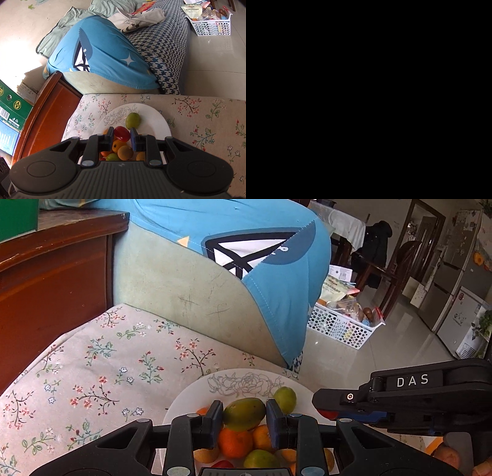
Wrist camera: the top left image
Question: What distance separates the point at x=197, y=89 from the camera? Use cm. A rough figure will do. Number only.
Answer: 51

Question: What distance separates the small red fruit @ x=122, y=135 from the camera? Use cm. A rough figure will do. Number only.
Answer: 13

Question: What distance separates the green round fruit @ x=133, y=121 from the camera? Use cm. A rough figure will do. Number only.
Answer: 22

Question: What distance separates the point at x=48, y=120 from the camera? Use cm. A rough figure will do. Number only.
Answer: 38

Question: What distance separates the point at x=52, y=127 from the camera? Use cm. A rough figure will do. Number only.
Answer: 38

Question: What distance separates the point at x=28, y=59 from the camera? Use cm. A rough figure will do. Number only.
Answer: 55

